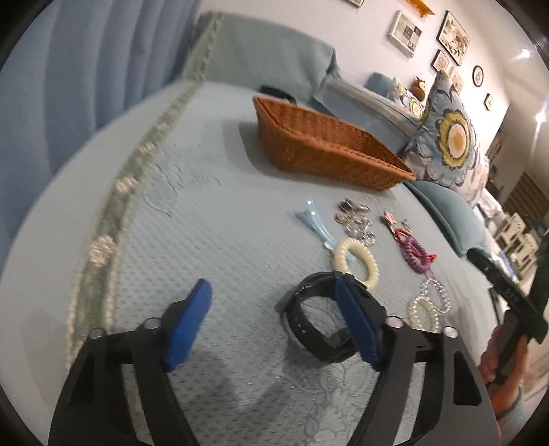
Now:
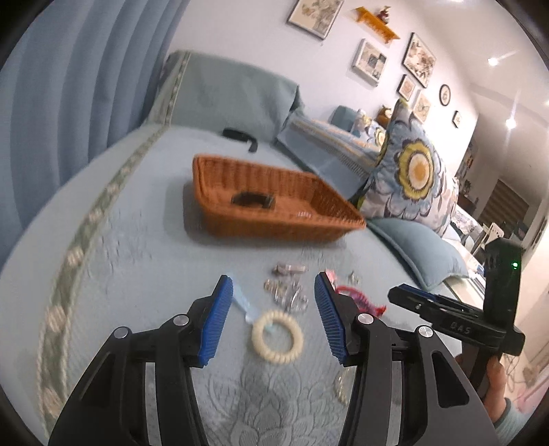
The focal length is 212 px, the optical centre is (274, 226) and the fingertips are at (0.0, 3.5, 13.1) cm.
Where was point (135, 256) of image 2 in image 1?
[201, 181]
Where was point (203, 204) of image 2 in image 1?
[280, 130]
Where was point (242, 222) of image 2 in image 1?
[318, 151]
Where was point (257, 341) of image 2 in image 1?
[340, 265]
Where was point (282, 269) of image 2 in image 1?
[351, 203]
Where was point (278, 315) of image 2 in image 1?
[354, 244]
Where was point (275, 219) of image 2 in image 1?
[346, 153]
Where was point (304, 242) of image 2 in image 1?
[361, 186]
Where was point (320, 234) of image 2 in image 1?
[375, 181]
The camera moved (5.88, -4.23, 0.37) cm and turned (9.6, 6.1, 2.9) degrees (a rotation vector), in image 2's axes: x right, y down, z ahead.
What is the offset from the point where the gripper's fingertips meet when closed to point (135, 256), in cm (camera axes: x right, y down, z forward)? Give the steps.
Match in image 1: (201, 181)
Lens distortion: too large to triangulate
Depth ≈ 20.5 cm
Right of the camera ≈ -16.1 cm
Down from the camera ≈ 3.4 cm
From the fingertips = (right, down, depth) − fingertips = (-16.1, 3.4, 20.5) − (0.0, 3.5, 13.1) = (-16.1, -0.1, 7.4) cm
If I closed now, would that point be between the fingertips? no
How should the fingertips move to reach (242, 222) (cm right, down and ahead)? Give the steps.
Match in image 1: (318, 151)
Lens distortion: small
Corrected for the turn = (318, 151) rotated by (-9.6, -6.1, -2.9) degrees = (291, 188)
Disparity in x = 291 − 242 = 49 px
Pixels from centre = 291 − 274 = 17 px
Depth = (focal length × move right − pixels from centre × move ahead) ÷ disparity = (212 × 5.88 − 17 × 0.37) ÷ 49 = (1246.56 − 6.29) ÷ 49 = 1240.27 ÷ 49 = 25.3 cm
Right of the camera = (x − centre x) × depth ÷ focal length = (242 − 274) × 25.3 ÷ 212 = -3.8 cm
Down from the camera = (y − centre y) × depth ÷ focal length = (222 − 226) × 25.3 ÷ 212 = -0.5 cm
From the fingertips = (right, down, depth) − fingertips = (-3.8, -0.5, 25.3) − (0.0, 3.5, 13.1) = (-3.8, -4.0, 12.2) cm
If I closed now, would that point be between the fingertips? no
